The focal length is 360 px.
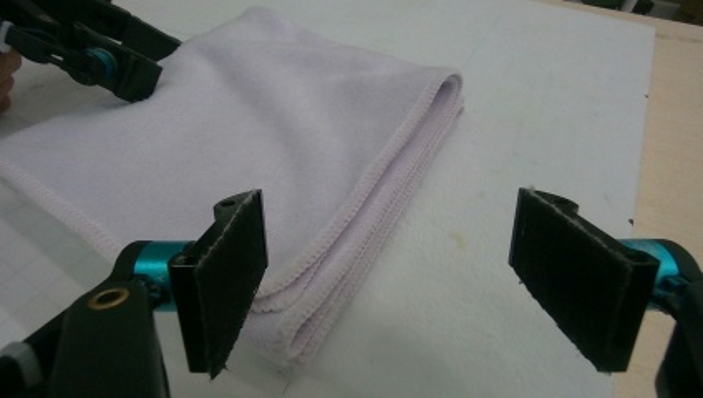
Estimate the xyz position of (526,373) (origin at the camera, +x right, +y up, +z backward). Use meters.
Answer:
(0.066, -0.065, -0.134)

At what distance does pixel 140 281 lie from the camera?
6.7 centimetres

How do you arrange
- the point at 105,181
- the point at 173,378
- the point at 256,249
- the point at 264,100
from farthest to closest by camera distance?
the point at 264,100
the point at 105,181
the point at 173,378
the point at 256,249

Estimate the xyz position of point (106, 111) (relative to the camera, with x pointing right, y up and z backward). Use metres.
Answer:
(-0.130, 0.047, -0.192)

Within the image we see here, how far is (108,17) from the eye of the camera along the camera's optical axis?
22.2 cm

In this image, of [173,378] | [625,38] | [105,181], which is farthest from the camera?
[625,38]

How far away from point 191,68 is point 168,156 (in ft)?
0.218

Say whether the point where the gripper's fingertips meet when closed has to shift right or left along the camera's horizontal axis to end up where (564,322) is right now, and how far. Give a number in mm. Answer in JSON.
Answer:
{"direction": "right", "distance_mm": 39}

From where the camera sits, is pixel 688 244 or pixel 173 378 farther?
pixel 688 244

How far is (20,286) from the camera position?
0.158 metres

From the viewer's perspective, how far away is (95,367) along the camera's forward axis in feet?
0.153

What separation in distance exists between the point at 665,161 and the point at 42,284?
0.329m

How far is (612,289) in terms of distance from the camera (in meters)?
0.066

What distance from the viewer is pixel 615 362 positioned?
0.226 ft

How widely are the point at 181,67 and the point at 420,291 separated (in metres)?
0.182

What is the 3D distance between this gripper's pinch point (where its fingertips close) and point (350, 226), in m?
0.039

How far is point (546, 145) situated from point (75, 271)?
0.850 feet

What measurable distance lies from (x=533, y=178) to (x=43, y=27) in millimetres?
257

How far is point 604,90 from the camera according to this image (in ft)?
0.839

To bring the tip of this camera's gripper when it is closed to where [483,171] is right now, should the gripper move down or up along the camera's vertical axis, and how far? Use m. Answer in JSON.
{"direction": "up", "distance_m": 0.024}

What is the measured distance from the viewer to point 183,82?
0.204m

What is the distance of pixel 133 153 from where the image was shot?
0.175 meters

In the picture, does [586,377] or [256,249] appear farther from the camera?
[586,377]

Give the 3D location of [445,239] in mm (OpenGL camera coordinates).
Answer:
(46, -19, -173)

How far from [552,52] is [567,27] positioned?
2.09 inches

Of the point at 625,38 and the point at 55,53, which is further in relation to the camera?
the point at 625,38

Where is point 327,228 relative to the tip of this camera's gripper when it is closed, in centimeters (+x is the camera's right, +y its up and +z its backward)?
(-1.8, -0.3, -2.6)
